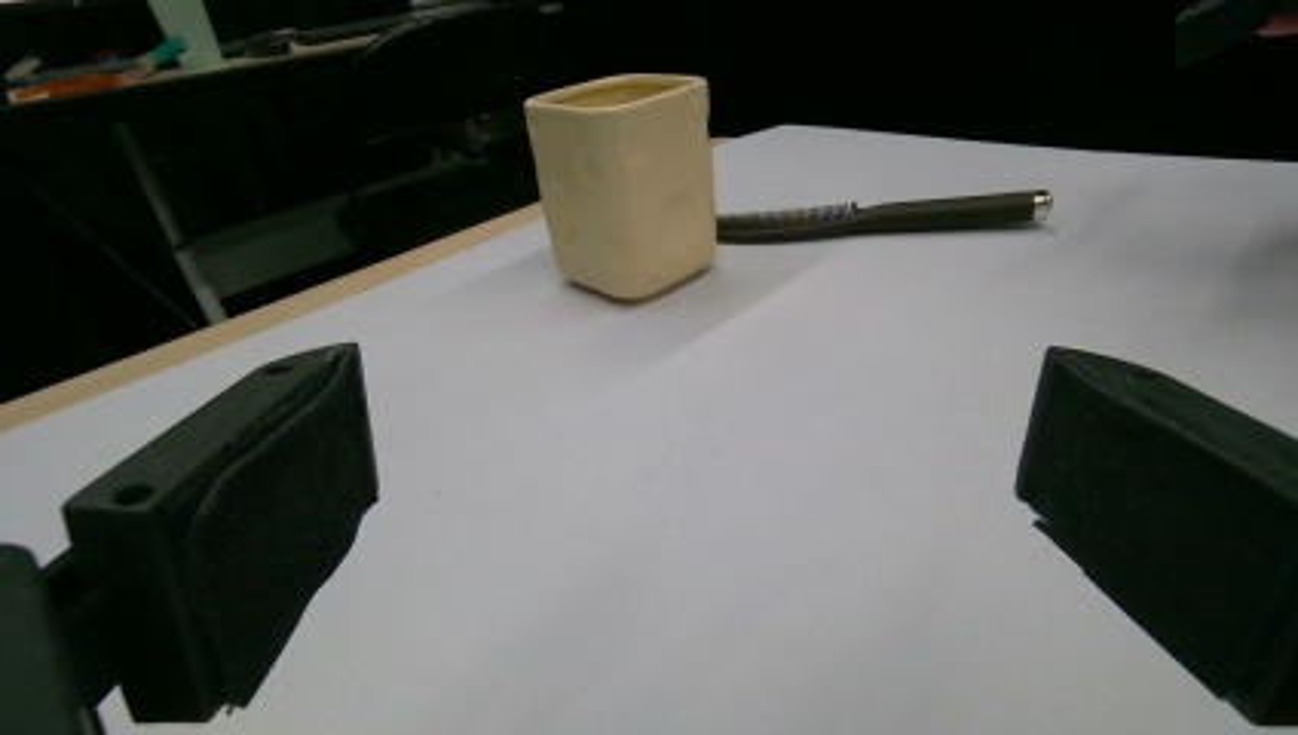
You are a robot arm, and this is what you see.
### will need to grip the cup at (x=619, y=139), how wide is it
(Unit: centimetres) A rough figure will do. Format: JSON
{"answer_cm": 10}

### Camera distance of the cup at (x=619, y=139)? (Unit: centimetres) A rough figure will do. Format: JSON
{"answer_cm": 33}

